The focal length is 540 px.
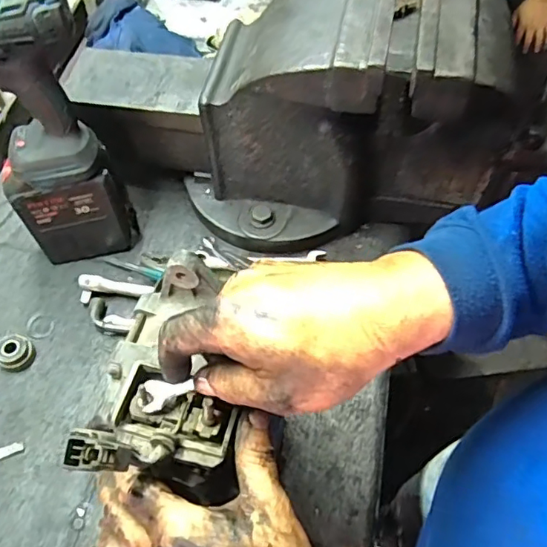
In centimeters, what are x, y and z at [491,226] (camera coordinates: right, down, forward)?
(11.6, -2.5, 29.3)

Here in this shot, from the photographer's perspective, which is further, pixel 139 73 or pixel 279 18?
pixel 139 73

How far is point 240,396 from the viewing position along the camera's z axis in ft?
0.946

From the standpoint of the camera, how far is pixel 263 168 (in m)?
0.647

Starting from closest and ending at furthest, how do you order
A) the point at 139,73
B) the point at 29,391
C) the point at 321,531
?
the point at 321,531 → the point at 29,391 → the point at 139,73

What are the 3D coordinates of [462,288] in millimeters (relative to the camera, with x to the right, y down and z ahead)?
(92, 8, 267)

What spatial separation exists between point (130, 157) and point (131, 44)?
0.206m

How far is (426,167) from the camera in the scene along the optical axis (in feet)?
2.047

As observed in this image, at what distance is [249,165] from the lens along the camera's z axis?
0.646 metres

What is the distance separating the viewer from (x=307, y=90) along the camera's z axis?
51.6 cm

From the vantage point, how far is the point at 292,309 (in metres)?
0.267

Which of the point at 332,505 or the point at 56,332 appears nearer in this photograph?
the point at 332,505

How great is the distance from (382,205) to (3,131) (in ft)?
1.767

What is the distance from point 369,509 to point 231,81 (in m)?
0.466

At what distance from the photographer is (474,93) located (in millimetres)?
480

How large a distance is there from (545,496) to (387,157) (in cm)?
41.7

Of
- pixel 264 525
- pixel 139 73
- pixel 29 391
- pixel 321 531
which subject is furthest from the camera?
pixel 139 73

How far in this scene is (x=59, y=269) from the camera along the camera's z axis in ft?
2.288

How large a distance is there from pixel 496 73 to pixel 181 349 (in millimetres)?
391

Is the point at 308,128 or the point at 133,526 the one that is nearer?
the point at 133,526

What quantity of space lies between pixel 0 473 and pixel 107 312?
0.209 meters

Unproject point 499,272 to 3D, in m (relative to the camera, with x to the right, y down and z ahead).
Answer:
(0.111, 0.000, 0.271)

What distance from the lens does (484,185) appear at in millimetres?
632
